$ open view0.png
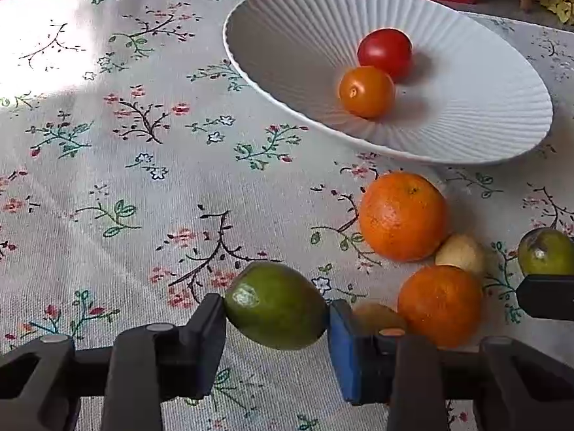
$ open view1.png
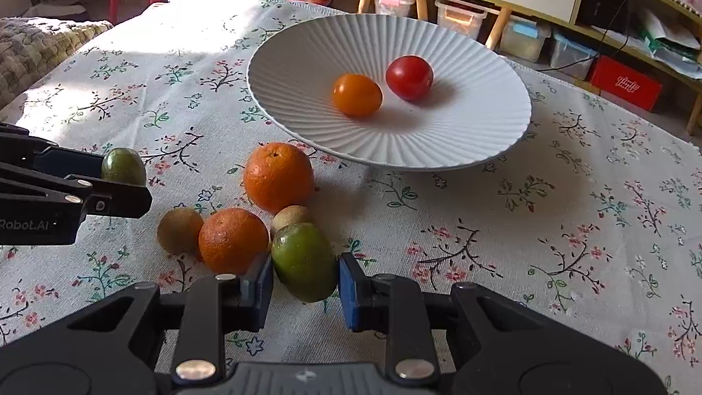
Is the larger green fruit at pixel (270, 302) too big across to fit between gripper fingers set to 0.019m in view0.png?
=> Yep
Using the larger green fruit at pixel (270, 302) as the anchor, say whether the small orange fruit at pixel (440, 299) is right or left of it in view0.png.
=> right
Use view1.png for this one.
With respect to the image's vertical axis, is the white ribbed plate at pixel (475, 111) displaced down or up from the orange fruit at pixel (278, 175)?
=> up
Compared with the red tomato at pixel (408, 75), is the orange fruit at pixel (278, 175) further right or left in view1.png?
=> left
